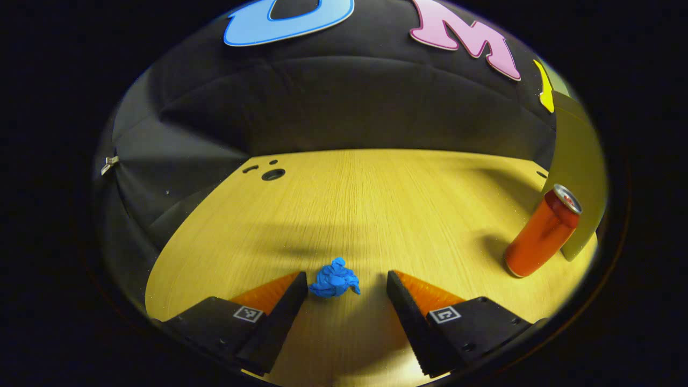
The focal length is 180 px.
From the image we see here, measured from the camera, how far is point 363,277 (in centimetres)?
15.1

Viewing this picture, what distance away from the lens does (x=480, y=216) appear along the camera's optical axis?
0.202m

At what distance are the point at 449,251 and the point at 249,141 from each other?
0.492 metres

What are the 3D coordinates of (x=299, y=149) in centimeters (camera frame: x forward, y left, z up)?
(42.2, 11.9, 14.9)

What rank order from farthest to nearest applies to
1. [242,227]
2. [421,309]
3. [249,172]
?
1. [249,172]
2. [242,227]
3. [421,309]

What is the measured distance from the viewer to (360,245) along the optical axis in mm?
184

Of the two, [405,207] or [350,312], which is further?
[405,207]

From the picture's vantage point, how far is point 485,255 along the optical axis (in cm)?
14.7

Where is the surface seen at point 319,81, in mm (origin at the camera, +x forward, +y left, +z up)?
(262, 50, 262)

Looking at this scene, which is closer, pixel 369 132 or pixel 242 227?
pixel 242 227

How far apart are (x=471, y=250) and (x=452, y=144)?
0.349 metres

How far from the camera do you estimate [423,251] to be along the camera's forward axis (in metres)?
0.170

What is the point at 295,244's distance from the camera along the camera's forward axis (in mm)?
189

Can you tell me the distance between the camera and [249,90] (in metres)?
0.256

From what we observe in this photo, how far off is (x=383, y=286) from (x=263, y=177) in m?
0.321

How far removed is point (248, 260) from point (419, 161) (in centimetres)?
38.9

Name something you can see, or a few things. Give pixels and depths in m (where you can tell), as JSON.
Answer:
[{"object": "blue crumpled paper", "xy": [335, 281], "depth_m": 0.131}, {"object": "wooden desktop", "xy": [365, 204], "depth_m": 0.245}, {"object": "green bin", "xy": [578, 161]}, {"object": "orange pop can", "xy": [543, 232]}]

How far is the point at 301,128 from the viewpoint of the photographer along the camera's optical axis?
0.356 m
